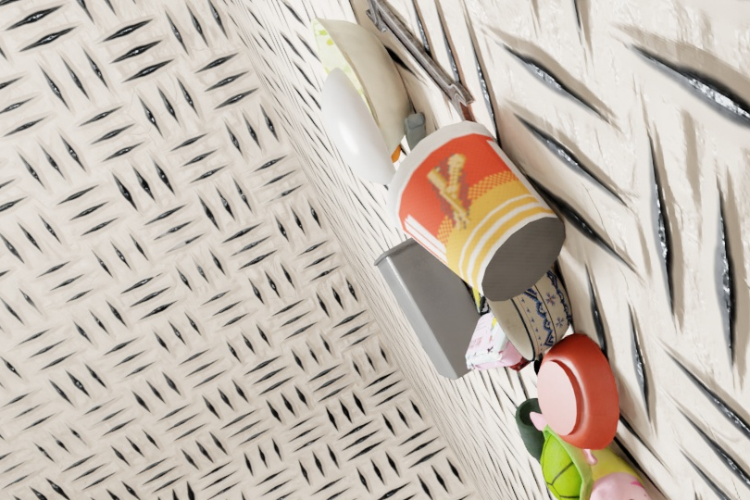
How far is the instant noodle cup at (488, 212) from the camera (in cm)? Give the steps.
Endpoints: (418, 142), (534, 284)
Real size ≈ 16.4 cm
Size in pixels = √((534 - 418)² + (284 - 142)²) = 183 px
Focal length ≈ 850 px
Distance from the camera = focal length · real size / size in pixels = 850 · 16.4 / 183 = 76.2 cm
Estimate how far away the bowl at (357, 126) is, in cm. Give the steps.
Endpoints: (329, 72), (388, 184)
Real size ≈ 15.2 cm
Size in pixels = √((388 - 329)² + (184 - 72)²) = 127 px
Distance from the camera = focal length · real size / size in pixels = 850 · 15.2 / 127 = 101.7 cm
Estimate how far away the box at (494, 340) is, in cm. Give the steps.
Endpoints: (490, 311), (490, 368)
Real size ≈ 7.0 cm
Size in pixels = 368 - 311 = 57 px
Distance from the camera = focal length · real size / size in pixels = 850 · 7.0 / 57 = 104.4 cm
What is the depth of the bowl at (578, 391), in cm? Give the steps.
Endpoints: (578, 332), (578, 448)
Real size ≈ 11.7 cm
Size in pixels = 448 - 332 = 116 px
Distance from the camera = focal length · real size / size in pixels = 850 · 11.7 / 116 = 85.7 cm
